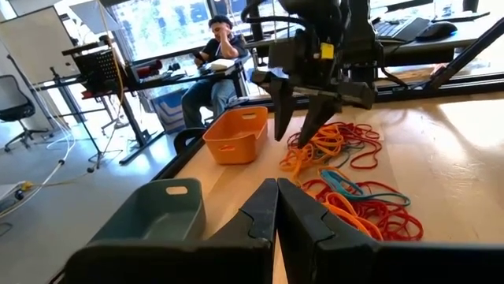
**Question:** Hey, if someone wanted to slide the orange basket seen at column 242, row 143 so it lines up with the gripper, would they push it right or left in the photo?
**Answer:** right

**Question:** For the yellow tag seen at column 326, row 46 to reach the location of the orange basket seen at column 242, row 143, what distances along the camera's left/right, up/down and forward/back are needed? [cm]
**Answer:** left by 11.3, down by 12.1, forward by 13.6

